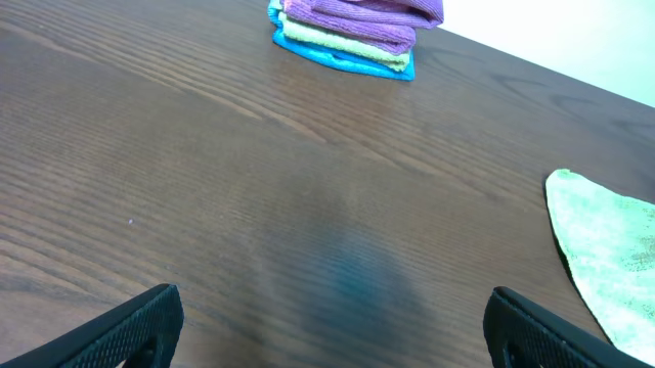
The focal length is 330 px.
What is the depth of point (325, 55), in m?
0.375
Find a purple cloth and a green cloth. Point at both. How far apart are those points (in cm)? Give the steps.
Purple cloth: pixel (381, 21), depth ≈ 35.2 cm
Green cloth: pixel (299, 31), depth ≈ 35.7 cm
Gap across the image ≈ 8.8 cm
Depth gap = 35.7 − 35.2 = 0.5 cm
Straight-line distance = √(gap across the image² + depth gap²) = √(8.8² + 0.5²) = 8.8 cm
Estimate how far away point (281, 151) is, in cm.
28.6
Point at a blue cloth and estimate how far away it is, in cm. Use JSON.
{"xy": [338, 59], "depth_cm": 37.8}
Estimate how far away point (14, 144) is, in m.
0.229
